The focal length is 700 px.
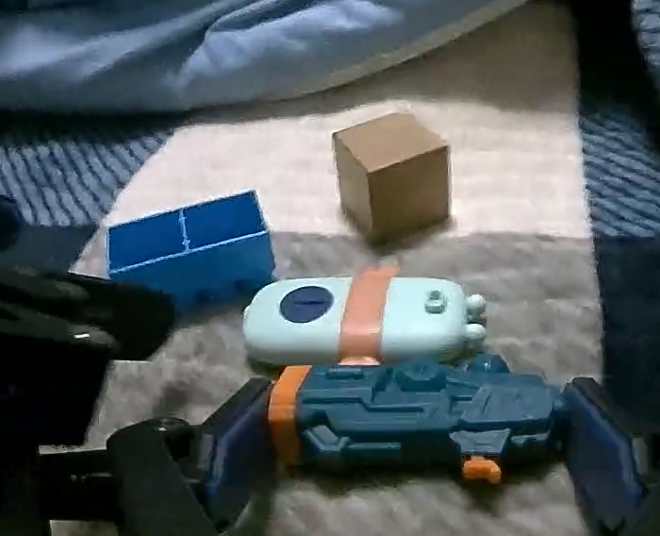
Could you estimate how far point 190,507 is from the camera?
79 mm

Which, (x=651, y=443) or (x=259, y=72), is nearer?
(x=651, y=443)

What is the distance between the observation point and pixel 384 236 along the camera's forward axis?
0.225 meters

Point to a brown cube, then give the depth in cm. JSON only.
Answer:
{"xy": [392, 177], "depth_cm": 21.4}

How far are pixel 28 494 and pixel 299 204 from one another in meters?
0.179

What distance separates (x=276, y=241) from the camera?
9.11 inches

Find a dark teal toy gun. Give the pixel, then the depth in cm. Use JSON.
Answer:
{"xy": [421, 412], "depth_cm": 14.1}

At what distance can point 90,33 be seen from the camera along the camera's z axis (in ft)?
0.970

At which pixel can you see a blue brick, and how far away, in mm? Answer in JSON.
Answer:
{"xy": [190, 245], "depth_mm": 210}

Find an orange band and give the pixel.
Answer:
(360,318)

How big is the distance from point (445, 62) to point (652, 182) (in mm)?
103

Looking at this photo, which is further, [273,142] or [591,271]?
[273,142]

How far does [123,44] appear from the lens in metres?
0.291

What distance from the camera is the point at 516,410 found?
0.135 metres

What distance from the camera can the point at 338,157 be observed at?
0.759 ft

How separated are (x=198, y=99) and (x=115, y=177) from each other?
0.052 meters

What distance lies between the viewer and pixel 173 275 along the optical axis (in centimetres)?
20.0

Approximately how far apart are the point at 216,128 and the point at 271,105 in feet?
0.086

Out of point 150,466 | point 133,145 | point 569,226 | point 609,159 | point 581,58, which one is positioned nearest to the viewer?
point 150,466

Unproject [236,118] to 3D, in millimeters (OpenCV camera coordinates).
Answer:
(-42, -64, 300)

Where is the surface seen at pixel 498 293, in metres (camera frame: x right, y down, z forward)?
(0.047, 0.007, 0.193)
